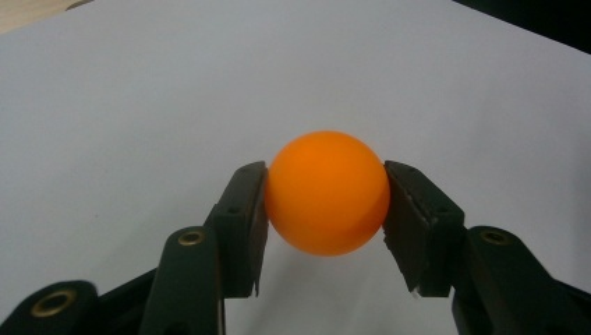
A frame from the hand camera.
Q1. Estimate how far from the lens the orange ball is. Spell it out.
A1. seven centimetres

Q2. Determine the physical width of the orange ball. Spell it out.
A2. three centimetres

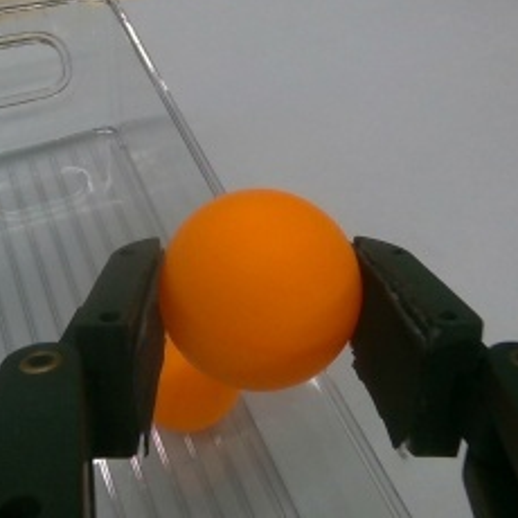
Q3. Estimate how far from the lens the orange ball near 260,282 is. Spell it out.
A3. seven centimetres

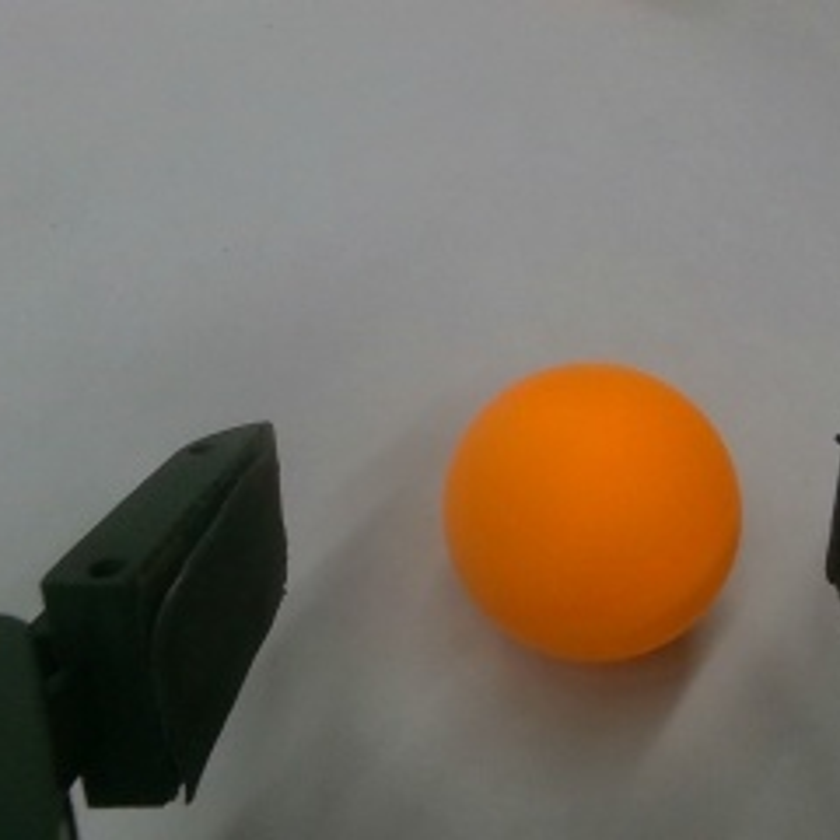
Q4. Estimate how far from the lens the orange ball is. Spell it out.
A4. nine centimetres

